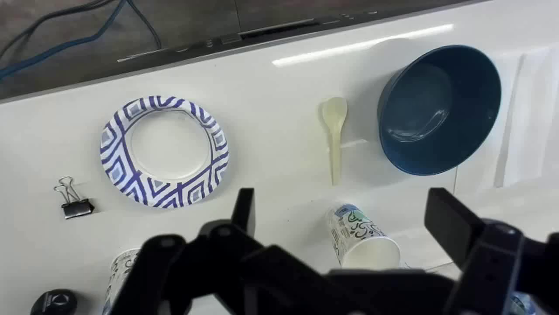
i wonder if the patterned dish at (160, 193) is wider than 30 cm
no
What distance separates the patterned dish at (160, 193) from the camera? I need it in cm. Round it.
43 cm
